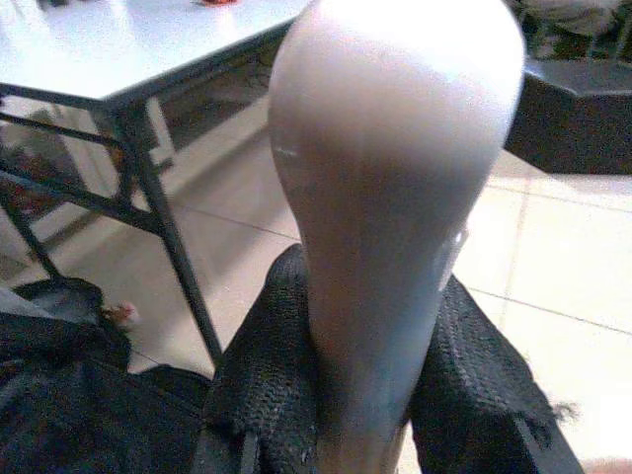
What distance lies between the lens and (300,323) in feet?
0.21

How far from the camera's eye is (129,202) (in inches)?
21.72

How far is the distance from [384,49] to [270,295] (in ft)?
0.14

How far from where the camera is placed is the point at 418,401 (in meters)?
0.07

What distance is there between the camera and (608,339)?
36.93 inches

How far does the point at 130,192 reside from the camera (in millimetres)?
539

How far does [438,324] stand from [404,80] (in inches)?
1.48

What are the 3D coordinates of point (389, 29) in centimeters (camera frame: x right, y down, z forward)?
(1.1, -3.1, 5.9)

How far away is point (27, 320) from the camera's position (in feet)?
2.44

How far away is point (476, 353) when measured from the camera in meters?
0.06

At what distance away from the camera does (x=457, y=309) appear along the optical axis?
0.07 metres

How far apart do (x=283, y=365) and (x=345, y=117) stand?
38 mm

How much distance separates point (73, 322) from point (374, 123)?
915 millimetres

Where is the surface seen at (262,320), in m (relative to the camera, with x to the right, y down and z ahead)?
(-0.009, 0.013, 0.066)

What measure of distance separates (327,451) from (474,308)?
0.121 feet

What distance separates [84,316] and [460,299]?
3.203 ft

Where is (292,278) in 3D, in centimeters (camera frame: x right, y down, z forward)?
(-0.4, 0.7, 7.1)

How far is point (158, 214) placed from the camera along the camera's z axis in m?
0.55
